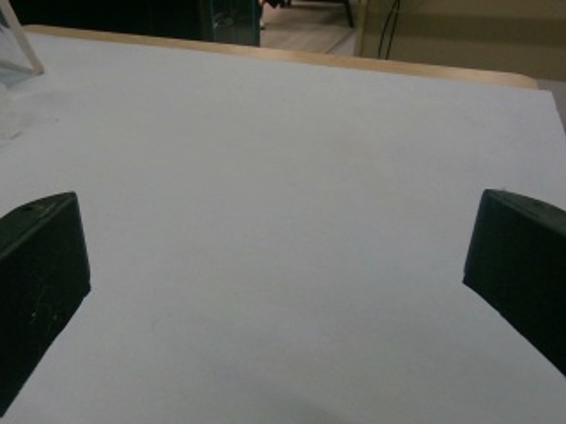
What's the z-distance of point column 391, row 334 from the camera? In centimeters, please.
16.3 cm
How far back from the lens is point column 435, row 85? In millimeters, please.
368 mm
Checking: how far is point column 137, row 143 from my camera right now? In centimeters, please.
28.5 cm
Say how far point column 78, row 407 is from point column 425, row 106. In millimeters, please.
320 mm
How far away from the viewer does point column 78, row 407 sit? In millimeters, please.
135 mm
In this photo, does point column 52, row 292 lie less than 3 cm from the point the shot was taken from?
no
